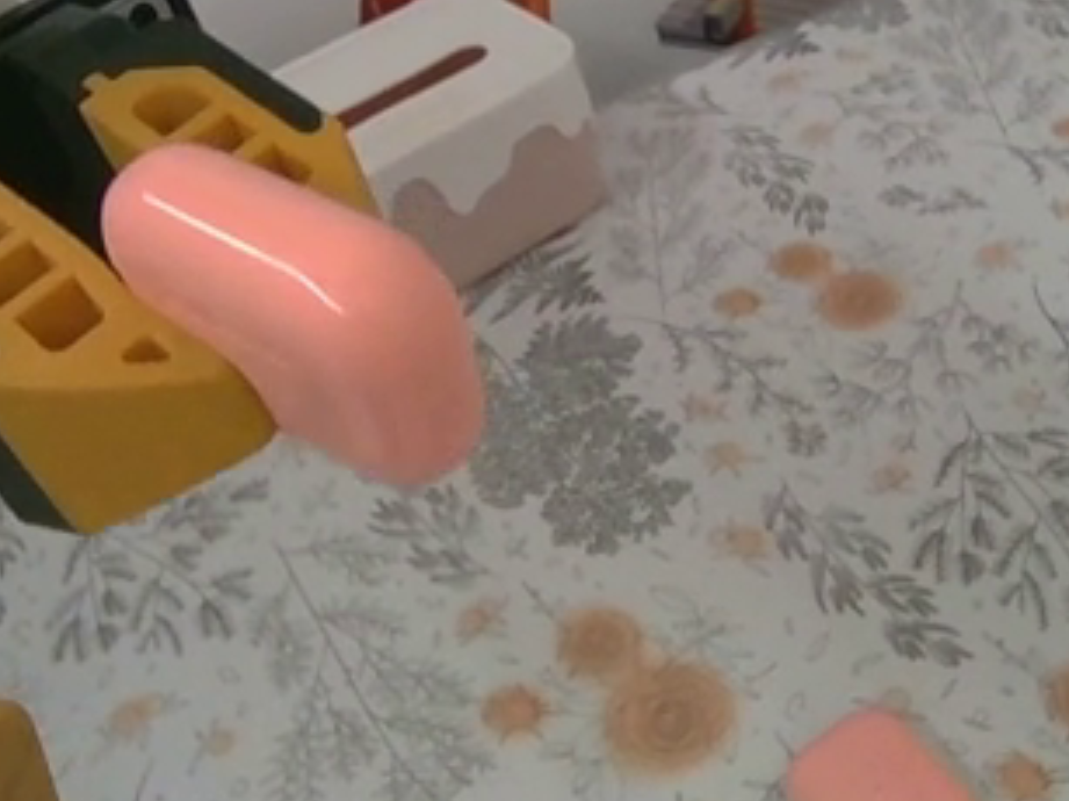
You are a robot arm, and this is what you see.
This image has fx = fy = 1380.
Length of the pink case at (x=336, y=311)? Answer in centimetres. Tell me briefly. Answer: Probably 6.1 centimeters.
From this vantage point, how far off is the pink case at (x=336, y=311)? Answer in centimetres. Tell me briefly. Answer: Around 17.1 centimeters.
